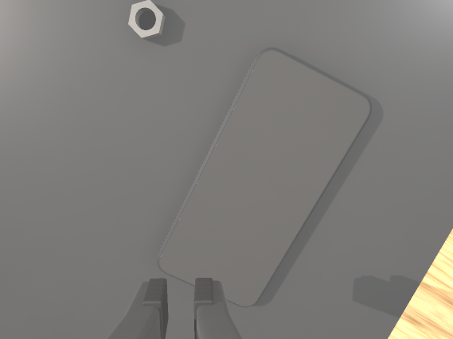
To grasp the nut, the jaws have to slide left.
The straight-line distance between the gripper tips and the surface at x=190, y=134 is 0.100 metres.
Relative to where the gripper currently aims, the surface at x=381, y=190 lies 0.113 metres right and 0.022 metres up.
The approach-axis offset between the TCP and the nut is 0.076 metres.
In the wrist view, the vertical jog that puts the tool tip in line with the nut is 0.114 metres up.
